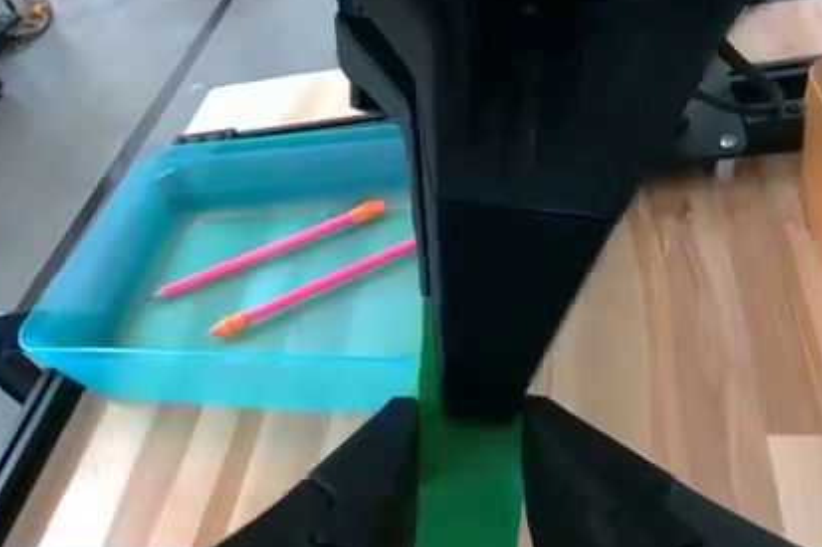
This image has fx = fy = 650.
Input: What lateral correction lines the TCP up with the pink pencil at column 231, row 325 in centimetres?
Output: left: 13.6 cm
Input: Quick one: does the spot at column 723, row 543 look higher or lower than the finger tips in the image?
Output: lower
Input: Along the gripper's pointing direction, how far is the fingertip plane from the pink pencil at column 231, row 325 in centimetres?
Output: 30.3 cm
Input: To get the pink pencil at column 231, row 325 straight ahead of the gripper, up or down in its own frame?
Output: down
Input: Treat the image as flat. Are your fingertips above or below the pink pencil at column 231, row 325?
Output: below
